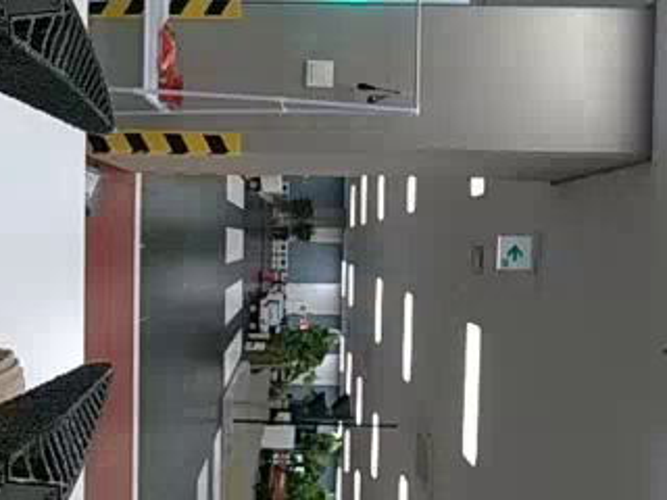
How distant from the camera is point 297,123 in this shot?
2085mm

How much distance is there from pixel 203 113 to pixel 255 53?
379 millimetres

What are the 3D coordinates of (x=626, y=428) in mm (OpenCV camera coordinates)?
(1423, 872, 2331)

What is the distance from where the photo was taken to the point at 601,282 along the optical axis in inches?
99.69

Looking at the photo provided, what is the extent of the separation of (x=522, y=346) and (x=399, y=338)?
159.18 inches

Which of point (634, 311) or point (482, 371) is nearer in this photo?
point (634, 311)

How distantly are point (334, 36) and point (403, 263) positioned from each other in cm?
540.1

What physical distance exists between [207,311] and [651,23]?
189.96 inches

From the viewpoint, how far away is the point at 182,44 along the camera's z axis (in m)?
2.053

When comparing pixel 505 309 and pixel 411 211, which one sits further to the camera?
pixel 411 211

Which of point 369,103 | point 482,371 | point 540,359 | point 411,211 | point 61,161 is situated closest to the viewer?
point 61,161

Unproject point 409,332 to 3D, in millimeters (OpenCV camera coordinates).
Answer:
(1075, 1183, 6623)

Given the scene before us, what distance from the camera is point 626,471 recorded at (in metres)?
2.326

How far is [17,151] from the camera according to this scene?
0.415 m

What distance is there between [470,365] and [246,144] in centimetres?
315.3

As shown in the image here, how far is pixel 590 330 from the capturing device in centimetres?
261.5

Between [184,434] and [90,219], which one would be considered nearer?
[90,219]

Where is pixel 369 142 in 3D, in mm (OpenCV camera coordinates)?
(164, -499, 2120)

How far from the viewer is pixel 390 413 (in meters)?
7.806

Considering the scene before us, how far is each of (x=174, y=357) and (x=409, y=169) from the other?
2.737 metres

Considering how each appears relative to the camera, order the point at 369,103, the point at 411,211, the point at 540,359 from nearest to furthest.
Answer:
the point at 369,103, the point at 540,359, the point at 411,211

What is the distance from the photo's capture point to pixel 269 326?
9812mm

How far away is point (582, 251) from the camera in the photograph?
2696mm
